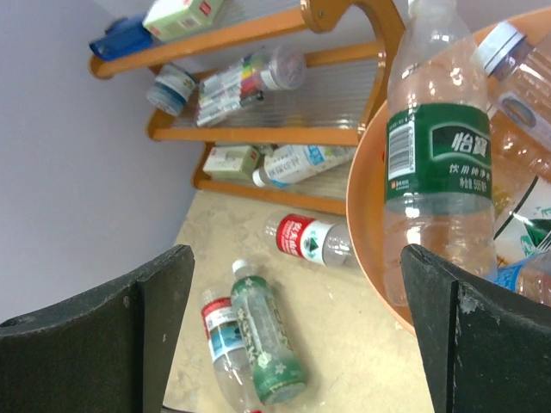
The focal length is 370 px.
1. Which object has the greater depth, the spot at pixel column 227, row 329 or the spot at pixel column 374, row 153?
The spot at pixel column 227, row 329 is further.
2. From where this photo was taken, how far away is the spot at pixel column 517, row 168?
25 centimeters.
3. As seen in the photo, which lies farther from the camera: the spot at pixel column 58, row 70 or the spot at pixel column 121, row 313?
The spot at pixel column 58, row 70 is further.
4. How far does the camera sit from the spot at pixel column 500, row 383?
The camera is 7 centimeters from the spot at pixel column 500, row 383.
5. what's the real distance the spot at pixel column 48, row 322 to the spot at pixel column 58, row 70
Best guess: 72 centimeters.
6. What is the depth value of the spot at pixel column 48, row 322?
The camera is 8 centimeters from the spot at pixel column 48, row 322.
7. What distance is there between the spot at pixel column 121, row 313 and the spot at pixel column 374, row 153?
23 centimeters
